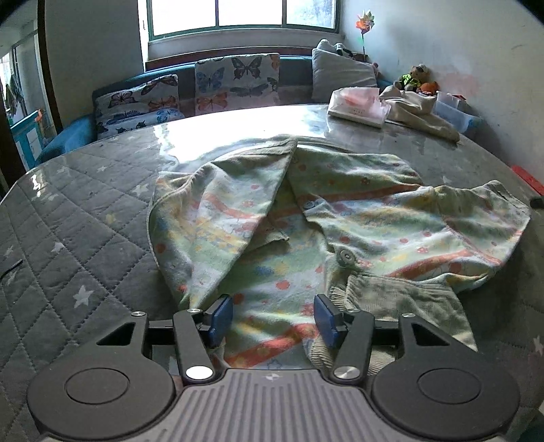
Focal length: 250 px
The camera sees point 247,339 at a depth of 151 mm.
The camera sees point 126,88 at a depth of 1302 mm.
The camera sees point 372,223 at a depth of 238 mm.
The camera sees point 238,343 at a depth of 149 mm.
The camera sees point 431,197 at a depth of 253 mm.
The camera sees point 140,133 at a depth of 449 mm.
